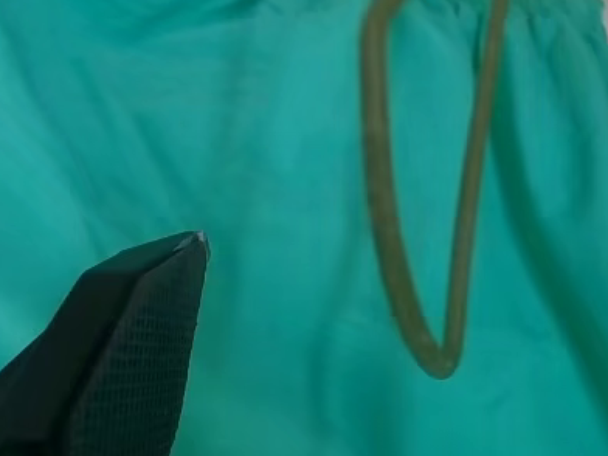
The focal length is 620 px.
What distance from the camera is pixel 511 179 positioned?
239 mm

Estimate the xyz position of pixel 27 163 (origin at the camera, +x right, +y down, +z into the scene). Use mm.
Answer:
(-84, -20, 193)

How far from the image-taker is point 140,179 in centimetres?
20.3

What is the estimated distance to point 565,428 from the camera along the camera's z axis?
0.633ft

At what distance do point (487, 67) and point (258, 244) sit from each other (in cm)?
13.3

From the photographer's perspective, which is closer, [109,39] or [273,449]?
[273,449]

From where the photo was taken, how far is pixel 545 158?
24.0cm

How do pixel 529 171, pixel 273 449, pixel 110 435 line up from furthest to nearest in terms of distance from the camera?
1. pixel 529 171
2. pixel 273 449
3. pixel 110 435

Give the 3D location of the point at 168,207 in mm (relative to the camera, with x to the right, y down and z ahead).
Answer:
(-43, -7, 200)

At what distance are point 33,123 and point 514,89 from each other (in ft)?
0.613

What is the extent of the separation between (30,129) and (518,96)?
0.616ft

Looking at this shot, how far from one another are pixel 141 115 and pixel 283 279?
0.078m

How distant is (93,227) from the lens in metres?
0.190

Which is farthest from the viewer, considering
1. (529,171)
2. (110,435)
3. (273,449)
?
(529,171)

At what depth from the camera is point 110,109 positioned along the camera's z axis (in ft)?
0.711

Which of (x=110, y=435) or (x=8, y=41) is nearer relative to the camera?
(x=110, y=435)

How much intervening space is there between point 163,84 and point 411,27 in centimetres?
10.8

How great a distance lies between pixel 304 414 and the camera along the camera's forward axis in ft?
0.581

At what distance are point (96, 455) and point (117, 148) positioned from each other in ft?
0.504

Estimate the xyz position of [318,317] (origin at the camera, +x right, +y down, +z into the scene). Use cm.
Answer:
(0.5, 2.8, 19.2)

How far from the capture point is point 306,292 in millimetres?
195

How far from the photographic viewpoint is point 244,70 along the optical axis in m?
0.236
